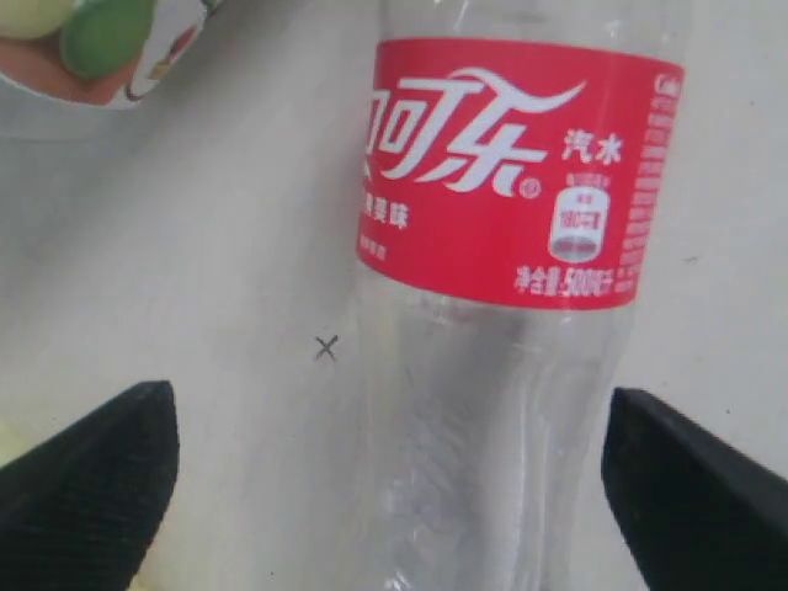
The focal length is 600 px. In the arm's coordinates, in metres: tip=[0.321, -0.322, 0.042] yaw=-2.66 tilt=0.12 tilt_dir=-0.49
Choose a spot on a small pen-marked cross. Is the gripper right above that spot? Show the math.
Small pen-marked cross: at (326, 349)
Going straight down, the gripper lands at: (410, 327)
Offset right in the image ~ -0.024 m
Offset up in the image ~ -0.008 m
Image right, in the arm's axes = (cos(yaw), sin(yaw)) = (cos(-2.66), sin(-2.66)) = (-0.886, -0.463)
Image up, in the arm's axes = (-sin(yaw), cos(yaw)) = (0.463, -0.886)
Move = offset right * image right + offset up * image up = -0.024 * (-0.886, -0.463) + (-0.008) * (0.463, -0.886) = (0.018, 0.018) m
New position = tip + move = (0.321, -0.322) + (0.018, 0.018) = (0.339, -0.304) m
Length of the move = sqrt(0.018**2 + 0.018**2) = 0.025 m
Lined up (within 0.02 m)? 0.025 >= 0.02, so no
